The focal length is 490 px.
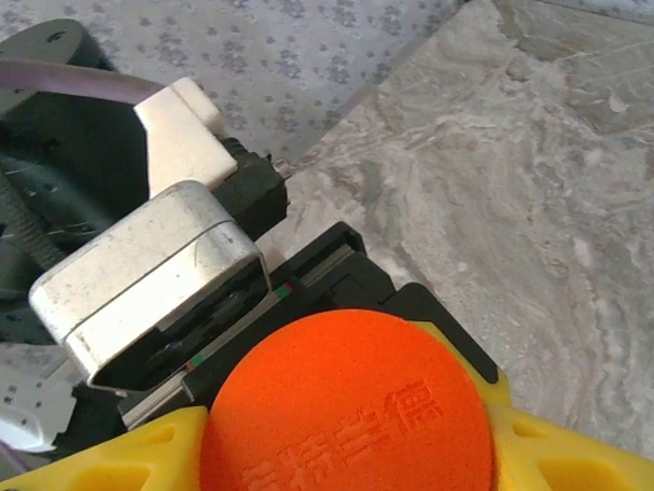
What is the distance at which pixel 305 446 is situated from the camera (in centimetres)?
7.8

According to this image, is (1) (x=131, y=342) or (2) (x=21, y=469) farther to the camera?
(2) (x=21, y=469)

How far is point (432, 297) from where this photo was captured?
15.1cm

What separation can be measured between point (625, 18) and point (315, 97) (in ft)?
1.445

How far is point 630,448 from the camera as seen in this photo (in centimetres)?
34.0

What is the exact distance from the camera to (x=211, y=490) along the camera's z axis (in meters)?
0.077

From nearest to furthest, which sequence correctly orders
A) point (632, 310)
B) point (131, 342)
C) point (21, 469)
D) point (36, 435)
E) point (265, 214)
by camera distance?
point (131, 342) → point (265, 214) → point (632, 310) → point (36, 435) → point (21, 469)

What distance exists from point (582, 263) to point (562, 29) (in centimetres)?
34.2

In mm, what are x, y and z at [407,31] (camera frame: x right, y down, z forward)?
(135, -356, 808)

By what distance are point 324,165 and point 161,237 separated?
2.105ft

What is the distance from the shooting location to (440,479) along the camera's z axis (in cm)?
7.3

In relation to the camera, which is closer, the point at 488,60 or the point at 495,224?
the point at 495,224

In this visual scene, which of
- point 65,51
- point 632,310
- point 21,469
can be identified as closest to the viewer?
point 65,51

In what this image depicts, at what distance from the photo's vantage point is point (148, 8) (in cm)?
63.4

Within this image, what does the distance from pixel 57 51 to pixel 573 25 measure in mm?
627

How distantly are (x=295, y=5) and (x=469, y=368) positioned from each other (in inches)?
27.34

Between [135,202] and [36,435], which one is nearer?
[135,202]

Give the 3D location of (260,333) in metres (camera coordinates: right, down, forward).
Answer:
(-0.021, 0.028, 0.155)

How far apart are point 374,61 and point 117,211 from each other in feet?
2.331

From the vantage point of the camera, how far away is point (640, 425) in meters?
0.344

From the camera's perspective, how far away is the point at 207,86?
717mm

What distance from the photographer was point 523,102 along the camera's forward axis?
57.4cm

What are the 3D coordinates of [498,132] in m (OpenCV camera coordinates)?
(0.204, -0.134, 0.571)
